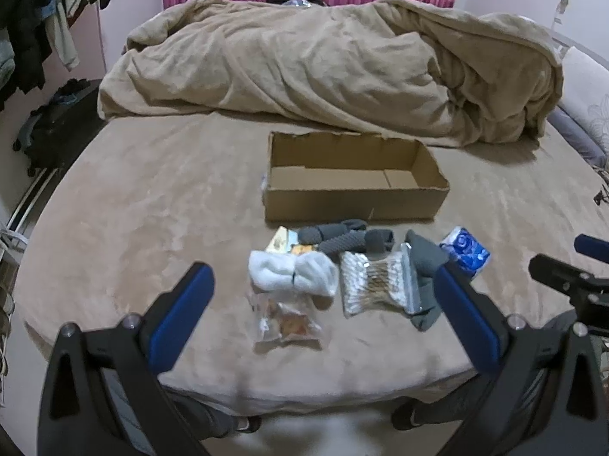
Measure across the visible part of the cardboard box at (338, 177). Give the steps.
Real size ≈ 27.3 cm
Opposite edges: (266, 177), (444, 177)
Size in pixels = 444 - 266 = 178 px
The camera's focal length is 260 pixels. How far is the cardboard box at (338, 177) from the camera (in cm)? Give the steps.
Distance from the camera = focal length × real size / size in pixels = 260 × 27.3 / 178 = 39.9 cm
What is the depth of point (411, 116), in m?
0.511
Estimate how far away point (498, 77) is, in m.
0.431
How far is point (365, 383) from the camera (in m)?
0.230
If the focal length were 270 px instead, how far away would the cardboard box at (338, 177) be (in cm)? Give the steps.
Distance from the camera = focal length × real size / size in pixels = 270 × 27.3 / 178 = 41.4 cm
